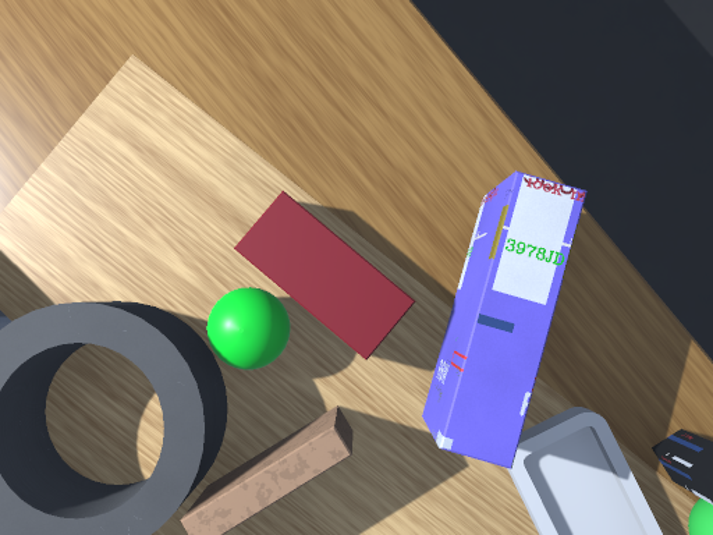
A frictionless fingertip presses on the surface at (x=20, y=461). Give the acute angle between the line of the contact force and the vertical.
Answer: ~90°
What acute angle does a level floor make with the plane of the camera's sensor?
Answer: ~3°
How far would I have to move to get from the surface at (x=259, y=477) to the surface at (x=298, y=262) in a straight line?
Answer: ~10 cm
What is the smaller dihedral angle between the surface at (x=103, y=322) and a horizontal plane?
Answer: ~0°
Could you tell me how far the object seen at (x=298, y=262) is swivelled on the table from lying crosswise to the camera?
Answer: ~40°
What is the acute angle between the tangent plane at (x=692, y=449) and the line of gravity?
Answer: ~0°
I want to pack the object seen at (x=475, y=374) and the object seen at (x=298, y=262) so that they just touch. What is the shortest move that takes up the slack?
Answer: ~2 cm
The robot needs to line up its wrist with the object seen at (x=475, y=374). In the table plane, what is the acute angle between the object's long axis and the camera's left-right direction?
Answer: ~74°
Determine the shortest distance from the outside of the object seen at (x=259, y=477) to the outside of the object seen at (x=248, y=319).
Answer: ~4 cm
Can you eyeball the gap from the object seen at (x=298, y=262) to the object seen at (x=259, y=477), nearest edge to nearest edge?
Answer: ~3 cm
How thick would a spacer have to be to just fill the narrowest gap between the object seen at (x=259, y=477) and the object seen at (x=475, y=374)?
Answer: ~4 cm
